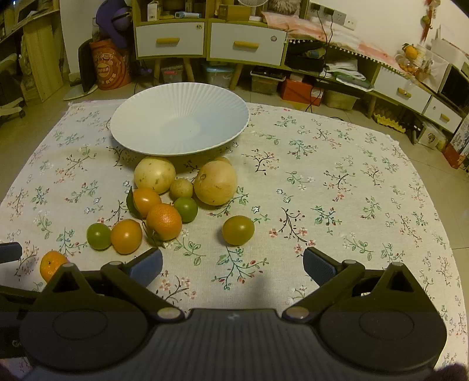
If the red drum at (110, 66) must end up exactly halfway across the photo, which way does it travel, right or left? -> Right.
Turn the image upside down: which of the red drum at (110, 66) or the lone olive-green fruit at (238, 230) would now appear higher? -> The lone olive-green fruit.
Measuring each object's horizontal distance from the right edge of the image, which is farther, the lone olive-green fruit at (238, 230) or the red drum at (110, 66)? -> The red drum.
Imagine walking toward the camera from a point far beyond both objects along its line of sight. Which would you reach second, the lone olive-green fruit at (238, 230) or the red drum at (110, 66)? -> The lone olive-green fruit.
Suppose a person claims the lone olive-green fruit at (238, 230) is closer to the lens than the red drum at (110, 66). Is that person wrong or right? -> Right.
